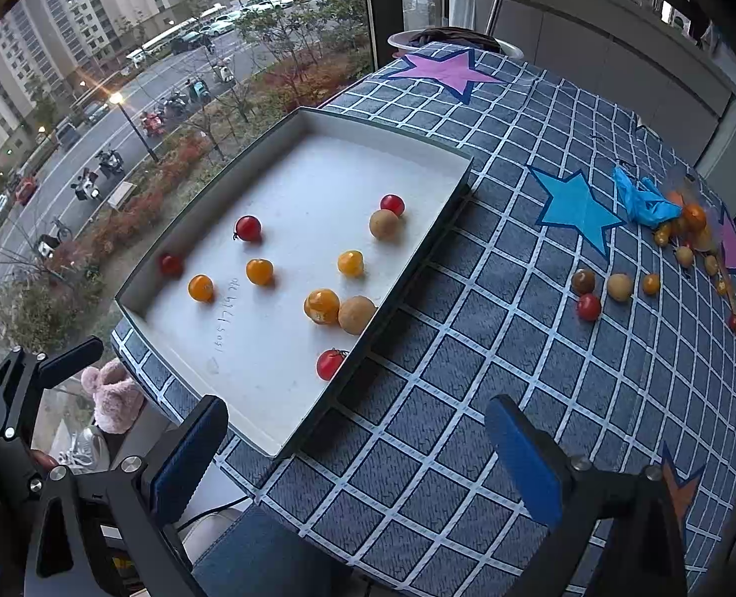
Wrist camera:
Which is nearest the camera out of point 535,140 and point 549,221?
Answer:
Point 549,221
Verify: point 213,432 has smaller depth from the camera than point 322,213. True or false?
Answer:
True
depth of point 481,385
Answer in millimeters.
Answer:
About 197 mm
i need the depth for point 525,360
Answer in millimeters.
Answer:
About 202 mm
